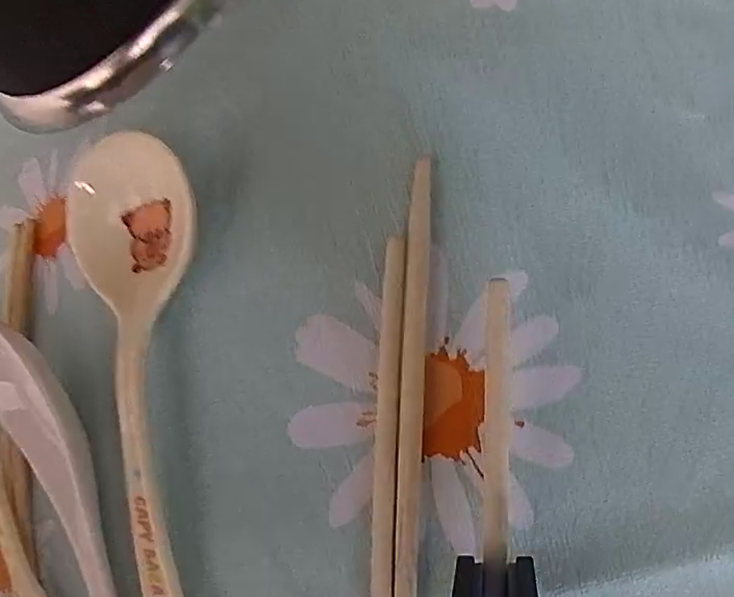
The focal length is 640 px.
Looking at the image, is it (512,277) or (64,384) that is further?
(64,384)

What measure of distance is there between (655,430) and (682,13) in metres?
0.104

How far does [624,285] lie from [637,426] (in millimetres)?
30

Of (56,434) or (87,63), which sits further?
(87,63)

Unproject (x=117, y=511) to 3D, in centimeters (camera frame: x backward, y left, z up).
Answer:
(-15.9, 7.0, -5.4)

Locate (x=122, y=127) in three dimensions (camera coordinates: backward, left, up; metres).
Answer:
(-0.180, 0.075, 0.053)

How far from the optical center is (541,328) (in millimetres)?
133

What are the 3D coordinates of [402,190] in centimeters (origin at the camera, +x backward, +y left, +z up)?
(-14.8, -0.8, 2.5)

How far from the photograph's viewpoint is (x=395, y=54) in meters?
0.155

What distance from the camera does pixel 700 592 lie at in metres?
0.112

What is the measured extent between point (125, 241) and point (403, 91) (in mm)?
82

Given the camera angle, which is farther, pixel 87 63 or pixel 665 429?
pixel 87 63

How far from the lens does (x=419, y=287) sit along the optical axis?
140 millimetres

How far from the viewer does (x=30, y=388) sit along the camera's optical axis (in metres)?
0.148

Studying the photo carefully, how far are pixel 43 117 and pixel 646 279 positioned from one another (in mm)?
187

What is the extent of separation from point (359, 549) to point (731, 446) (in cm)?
8.6

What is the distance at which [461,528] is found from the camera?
130 millimetres

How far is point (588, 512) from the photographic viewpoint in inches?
4.84

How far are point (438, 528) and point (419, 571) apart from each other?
0.036ft

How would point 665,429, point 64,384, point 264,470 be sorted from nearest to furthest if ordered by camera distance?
point 665,429 → point 264,470 → point 64,384

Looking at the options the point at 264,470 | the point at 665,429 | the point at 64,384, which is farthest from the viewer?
the point at 64,384

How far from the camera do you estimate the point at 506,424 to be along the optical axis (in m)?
0.131

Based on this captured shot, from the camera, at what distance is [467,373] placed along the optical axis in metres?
0.136
